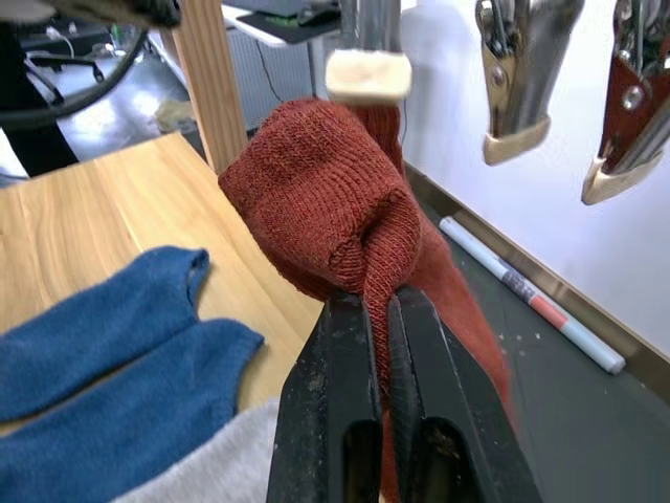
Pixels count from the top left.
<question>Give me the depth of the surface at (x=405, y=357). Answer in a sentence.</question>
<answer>From where the picture was taken, the surface at (x=405, y=357) is about 71 millimetres away.</answer>
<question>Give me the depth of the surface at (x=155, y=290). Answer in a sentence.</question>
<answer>From where the picture was taken, the surface at (x=155, y=290) is about 322 millimetres away.</answer>
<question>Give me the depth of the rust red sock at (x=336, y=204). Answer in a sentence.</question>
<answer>From where the picture was taken, the rust red sock at (x=336, y=204) is about 92 millimetres away.</answer>
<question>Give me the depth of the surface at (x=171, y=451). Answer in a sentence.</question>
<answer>From where the picture was taken, the surface at (x=171, y=451) is about 232 millimetres away.</answer>
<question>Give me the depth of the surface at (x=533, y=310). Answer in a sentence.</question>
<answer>From where the picture was taken, the surface at (x=533, y=310) is about 1095 millimetres away.</answer>
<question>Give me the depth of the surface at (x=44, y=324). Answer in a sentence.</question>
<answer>From where the picture was taken, the surface at (x=44, y=324) is about 304 millimetres away.</answer>
